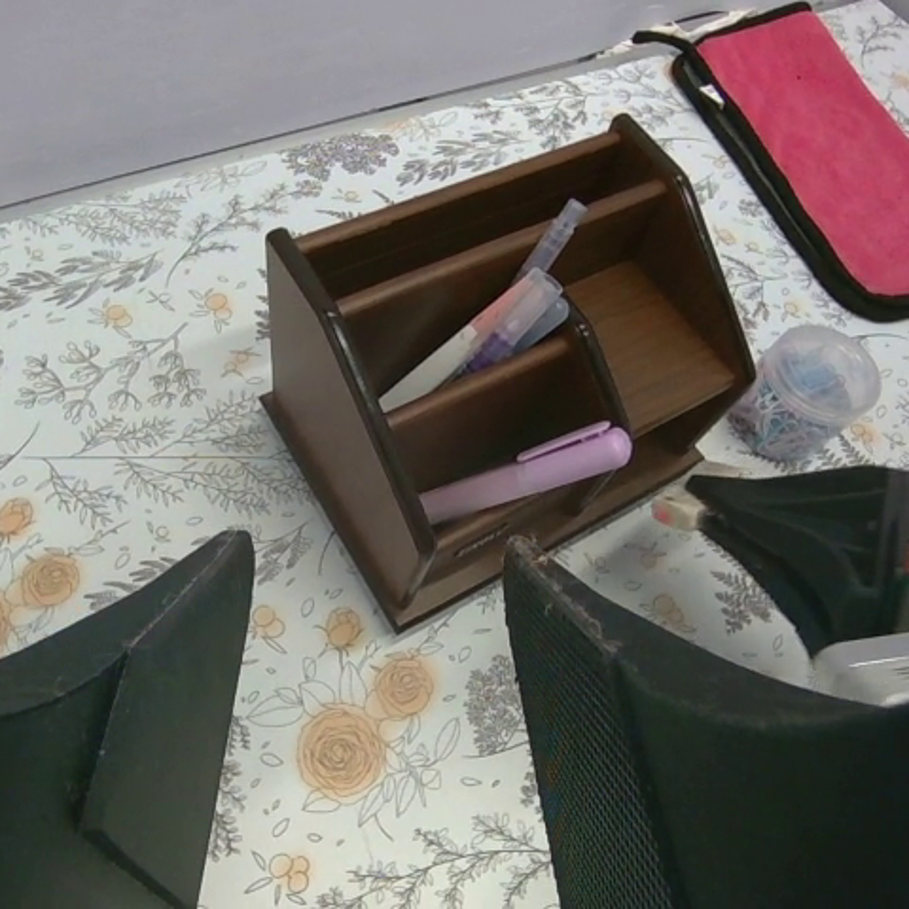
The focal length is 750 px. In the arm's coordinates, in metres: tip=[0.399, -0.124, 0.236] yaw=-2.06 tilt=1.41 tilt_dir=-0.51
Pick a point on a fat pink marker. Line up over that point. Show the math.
Fat pink marker: at (527, 474)
Spot straight below the gripper: (325, 742)
Gap right in the picture ≈ 0.078 m
Gap up in the picture ≈ 0.095 m
Picture right, in the arm's axes = (cos(yaw), sin(yaw)) = (cos(-2.06), sin(-2.06)) = (-0.470, -0.883)
Picture up, in the arm's axes = (-sin(yaw), cos(yaw)) = (0.883, -0.470)
Move = gap right * picture right + gap up * picture up = 0.078 * (-0.470, -0.883) + 0.095 * (0.883, -0.470) = (0.047, -0.114) m
Target = tip + move = (0.399, -0.124) + (0.047, -0.114) = (0.446, -0.238) m
Length of the move = sqrt(0.047^2 + (-0.114)^2) = 0.123 m
Lined up already (within 0.02 m)? 0.123 >= 0.02, so no
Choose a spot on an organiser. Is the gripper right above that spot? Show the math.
Organiser: at (356, 313)
Spot straight below the gripper: (325, 742)
Gap right in the picture ≈ 0.001 m
Gap up in the picture ≈ 0.132 m
Picture right, in the arm's axes = (cos(yaw), sin(yaw)) = (cos(-2.06), sin(-2.06)) = (-0.470, -0.883)
Picture up, in the arm's axes = (-sin(yaw), cos(yaw)) = (0.883, -0.470)
Move = gap right * picture right + gap up * picture up = 0.001 * (-0.470, -0.883) + 0.132 * (0.883, -0.470) = (0.116, -0.063) m
Target = tip + move = (0.399, -0.124) + (0.116, -0.063) = (0.515, -0.187) m
Length of the move = sqrt(0.116^2 + (-0.063)^2) = 0.132 m
Lined up (within 0.02 m)? 0.132 >= 0.02, so no
